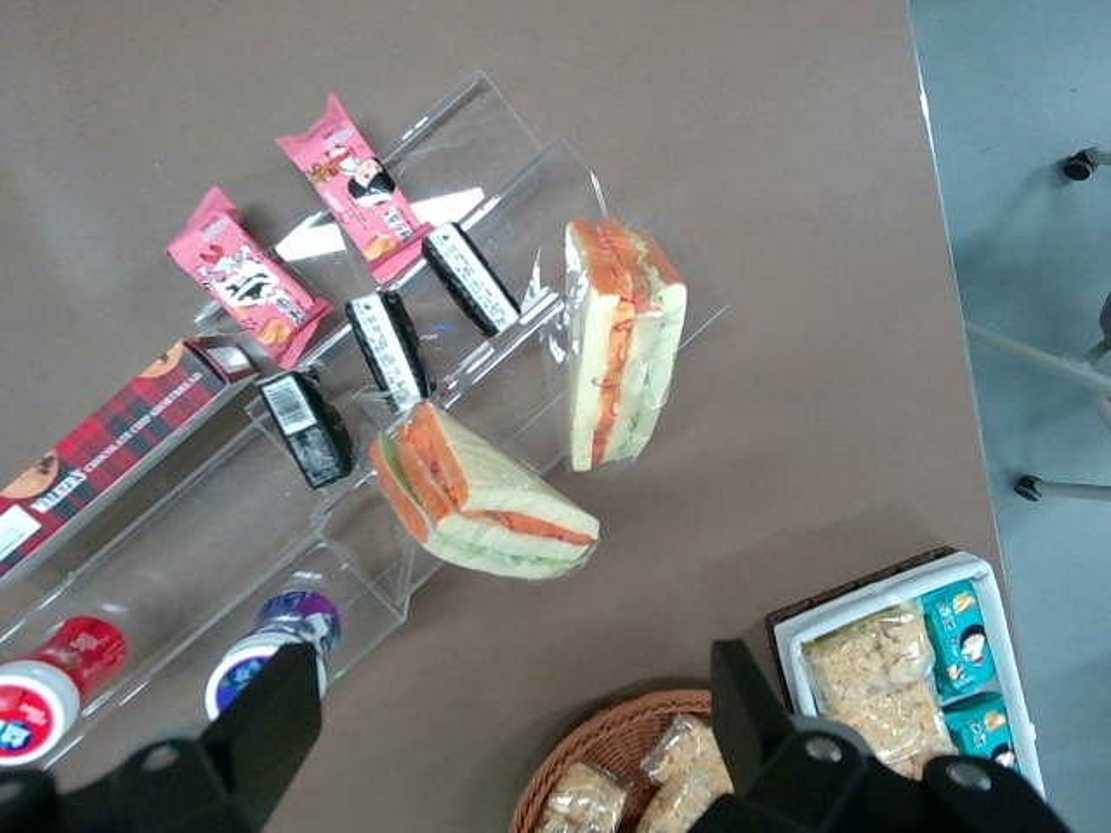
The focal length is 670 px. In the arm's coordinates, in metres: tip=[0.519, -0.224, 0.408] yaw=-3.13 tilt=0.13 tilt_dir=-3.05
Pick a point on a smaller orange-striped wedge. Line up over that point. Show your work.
Smaller orange-striped wedge: at (485, 498)
Spot straight below the gripper: (499, 484)
Error right in the picture ≈ -0.008 m
Error up in the picture ≈ -0.004 m
Picture right, in the arm's axes = (cos(yaw), sin(yaw)) = (cos(-3.13), sin(-3.13)) = (-1.000, -0.012)
Picture up, in the arm's axes = (-sin(yaw), cos(yaw)) = (0.012, -1.000)
Move = error right × picture right + error up × picture up = -0.008 × (-1.000, -0.012) + (-0.004) × (0.012, -1.000) = (0.008, 0.004) m
Target = tip + move = (0.519, -0.224) + (0.008, 0.004) = (0.527, -0.220) m
Length of the move = √(0.008² + 0.004²) = 0.009 m
Lined up before moving (within 0.02 m)? 0.009 < 0.02, so yes
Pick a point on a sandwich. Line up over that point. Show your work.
Sandwich: at (611, 344)
Spot straight below the gripper: (499, 484)
Error right in the picture ≈ 0.057 m
Error up in the picture ≈ 0.068 m
Picture right, in the arm's axes = (cos(yaw), sin(yaw)) = (cos(-3.13), sin(-3.13)) = (-1.000, -0.012)
Picture up, in the arm's axes = (-sin(yaw), cos(yaw)) = (0.012, -1.000)
Move = error right × picture right + error up × picture up = 0.057 × (-1.000, -0.012) + 0.068 × (0.012, -1.000) = (-0.056, -0.069) m
Target = tip + move = (0.519, -0.224) + (-0.056, -0.069) = (0.463, -0.293) m
Length of the move = √((-0.056)² + (-0.069)²) = 0.089 m
Lined up before moving (within 0.02 m)? 0.089 ≥ 0.02, so no
